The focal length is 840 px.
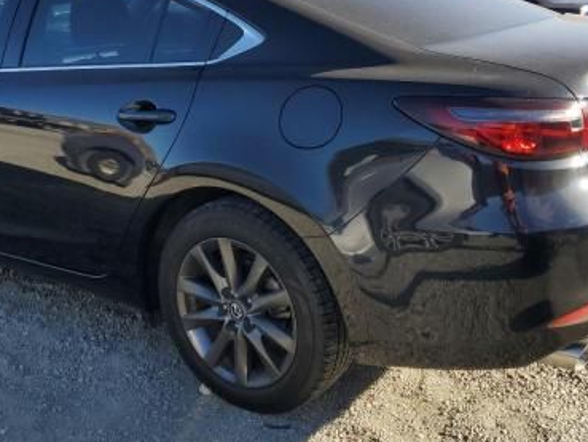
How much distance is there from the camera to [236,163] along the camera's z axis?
2.77 metres

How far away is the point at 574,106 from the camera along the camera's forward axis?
2493 mm

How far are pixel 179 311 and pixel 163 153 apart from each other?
60 cm

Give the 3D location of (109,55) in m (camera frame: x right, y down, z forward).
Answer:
(-0.73, -0.65, 3.24)

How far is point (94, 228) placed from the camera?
10.7 ft

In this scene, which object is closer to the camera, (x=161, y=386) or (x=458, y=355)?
(x=458, y=355)

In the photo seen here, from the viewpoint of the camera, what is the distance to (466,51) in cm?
273

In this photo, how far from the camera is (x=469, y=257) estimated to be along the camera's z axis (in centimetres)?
250

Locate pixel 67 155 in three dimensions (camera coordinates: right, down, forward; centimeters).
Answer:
(-89, -25, 323)

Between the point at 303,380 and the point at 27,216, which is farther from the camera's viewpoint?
the point at 27,216

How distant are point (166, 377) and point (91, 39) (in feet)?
4.56

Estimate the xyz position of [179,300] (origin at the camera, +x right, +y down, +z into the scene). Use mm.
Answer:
(-425, 293, 3108)

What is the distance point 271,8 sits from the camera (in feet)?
9.47

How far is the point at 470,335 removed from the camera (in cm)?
261

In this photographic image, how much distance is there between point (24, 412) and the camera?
3.13 meters

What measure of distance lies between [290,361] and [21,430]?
1.01 meters

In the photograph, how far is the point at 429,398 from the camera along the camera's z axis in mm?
3163

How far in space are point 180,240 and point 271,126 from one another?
0.58 metres

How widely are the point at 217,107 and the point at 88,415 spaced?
48.7 inches

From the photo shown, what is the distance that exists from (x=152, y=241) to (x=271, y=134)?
2.50 ft

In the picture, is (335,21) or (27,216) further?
(27,216)
